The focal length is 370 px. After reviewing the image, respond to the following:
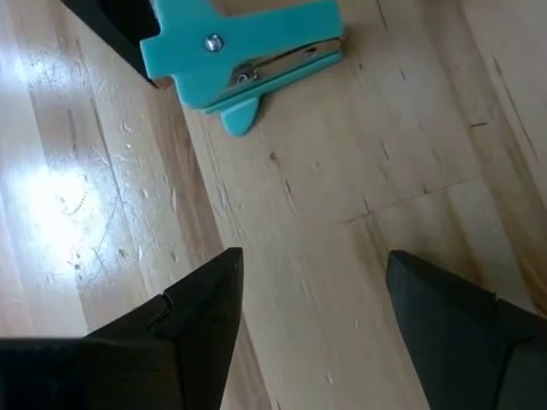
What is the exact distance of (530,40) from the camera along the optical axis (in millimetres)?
95

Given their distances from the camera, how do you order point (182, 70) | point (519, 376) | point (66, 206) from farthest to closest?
point (66, 206) > point (182, 70) > point (519, 376)

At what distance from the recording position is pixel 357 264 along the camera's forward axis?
0.117 metres

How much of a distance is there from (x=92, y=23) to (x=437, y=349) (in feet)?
0.438

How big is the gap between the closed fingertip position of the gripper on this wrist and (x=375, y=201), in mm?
28

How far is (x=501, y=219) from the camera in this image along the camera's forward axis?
0.099m

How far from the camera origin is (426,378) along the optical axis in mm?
84

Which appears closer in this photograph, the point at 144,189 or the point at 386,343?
the point at 386,343

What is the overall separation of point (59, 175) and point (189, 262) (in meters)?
0.085

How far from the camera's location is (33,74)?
0.186 meters

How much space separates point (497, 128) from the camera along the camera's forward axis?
0.099 metres

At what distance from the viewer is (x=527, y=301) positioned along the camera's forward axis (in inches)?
3.79

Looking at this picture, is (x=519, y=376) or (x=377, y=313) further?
(x=377, y=313)

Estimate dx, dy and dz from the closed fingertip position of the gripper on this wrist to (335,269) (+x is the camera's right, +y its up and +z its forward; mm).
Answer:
(7, -1, 11)

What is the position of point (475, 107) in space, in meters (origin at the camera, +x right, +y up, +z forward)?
(0.057, 0.027, 0.101)

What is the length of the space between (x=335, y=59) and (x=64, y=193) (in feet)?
0.460

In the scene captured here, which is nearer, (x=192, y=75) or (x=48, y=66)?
(x=192, y=75)

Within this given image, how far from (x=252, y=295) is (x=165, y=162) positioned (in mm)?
64

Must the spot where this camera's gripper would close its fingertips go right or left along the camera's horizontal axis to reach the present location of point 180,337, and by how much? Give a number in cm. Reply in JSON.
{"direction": "left", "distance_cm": 2.8}

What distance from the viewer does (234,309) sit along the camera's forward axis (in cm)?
9.2

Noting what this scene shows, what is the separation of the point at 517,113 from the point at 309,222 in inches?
2.66

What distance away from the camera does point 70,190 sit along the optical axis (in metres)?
0.176

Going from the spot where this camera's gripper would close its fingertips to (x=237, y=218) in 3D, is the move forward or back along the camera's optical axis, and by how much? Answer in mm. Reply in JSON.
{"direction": "forward", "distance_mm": 27}

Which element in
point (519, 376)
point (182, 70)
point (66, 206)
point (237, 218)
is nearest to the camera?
point (519, 376)

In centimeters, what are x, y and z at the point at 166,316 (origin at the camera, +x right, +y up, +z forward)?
(-1.9, -2.0, 6.6)

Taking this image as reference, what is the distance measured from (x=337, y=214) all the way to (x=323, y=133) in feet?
0.088

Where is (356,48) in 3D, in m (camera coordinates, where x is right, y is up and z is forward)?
(0.026, 0.049, 0.116)
